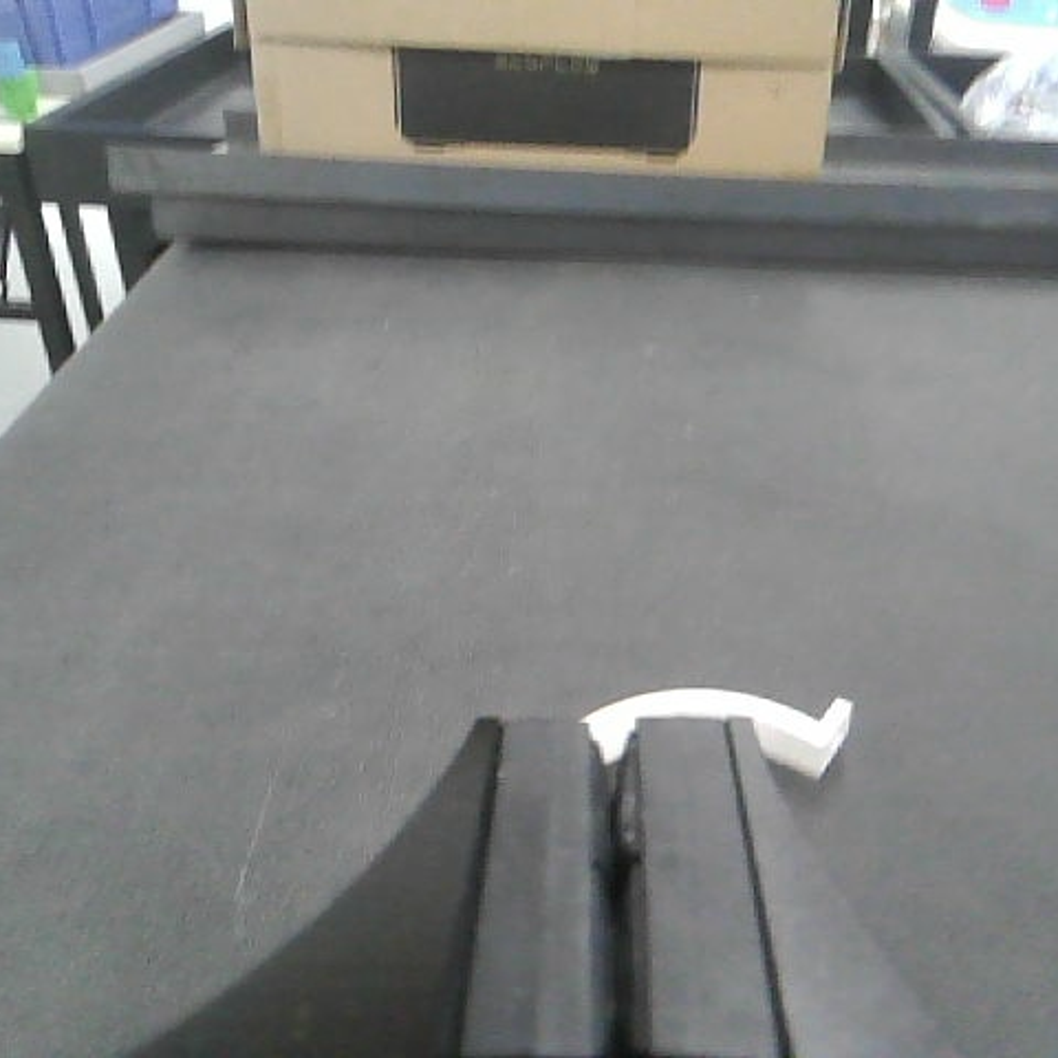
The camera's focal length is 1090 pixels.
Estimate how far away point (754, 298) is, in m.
0.880
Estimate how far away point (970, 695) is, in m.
0.505
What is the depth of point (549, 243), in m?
0.934
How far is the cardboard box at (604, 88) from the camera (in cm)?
88.1
